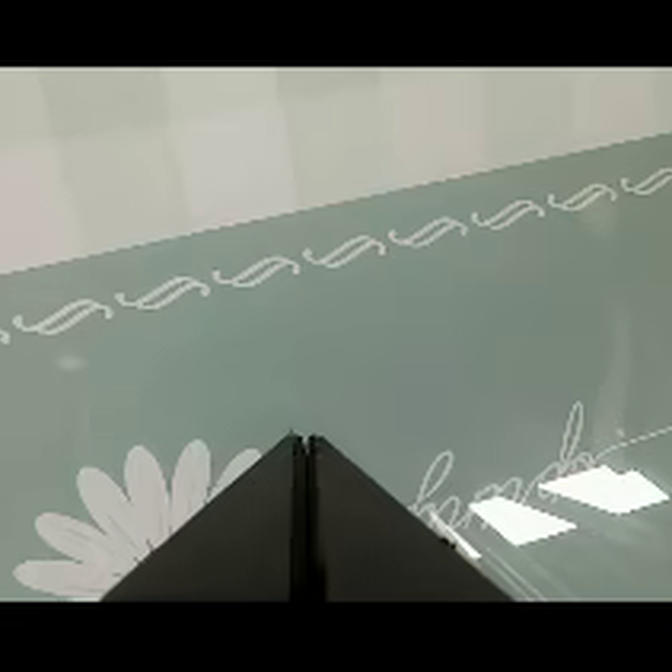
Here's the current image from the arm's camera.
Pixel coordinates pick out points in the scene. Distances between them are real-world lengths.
Query: Kindly provide the distance between the spot at pixel column 87, row 374 and the spot at pixel column 568, row 501. A rough figure will do. Don't use digits.
Result: two hundred eighteen millimetres
Query: Camera distance of the spot at pixel column 428, row 332? A rough figure will do. Don't use digits.
Result: three hundred nine millimetres
Query: If I'm looking through this camera, how far away is the spot at pixel column 568, row 501? A rough figure will do. Don't use digits.
Result: three hundred forty-eight millimetres
Query: What's the length of the vector from the spot at pixel column 428, row 332 to the spot at pixel column 406, row 345? A rough figure will do. Don't use digits.
Result: eleven millimetres
Query: whether the spot at pixel column 113, row 138 is farther from the viewer than the spot at pixel column 406, row 345
Result: no
